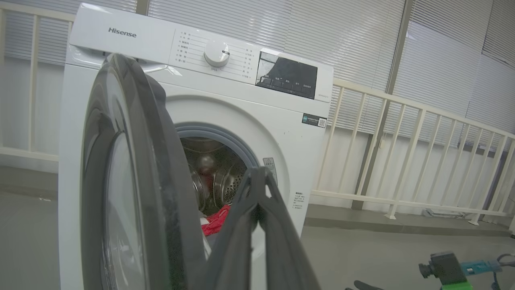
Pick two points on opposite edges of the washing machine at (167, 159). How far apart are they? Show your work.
Physical size ≈ 56.3 cm
Opposite edges: (59, 144), (311, 180)
Apparent size = √((311 − 59)² + (180 − 144)²) = 255 px
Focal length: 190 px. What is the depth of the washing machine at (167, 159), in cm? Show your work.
Distance = focal length × physical size / apparent size = 190 × 56.3 / 255 = 41.9 cm
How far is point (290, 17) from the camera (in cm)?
118.1
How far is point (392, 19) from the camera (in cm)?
129.4
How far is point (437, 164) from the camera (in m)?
1.373
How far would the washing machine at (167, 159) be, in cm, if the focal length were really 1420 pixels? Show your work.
Distance = focal length × physical size / apparent size = 1420 × 56.3 / 255 = 313.5 cm
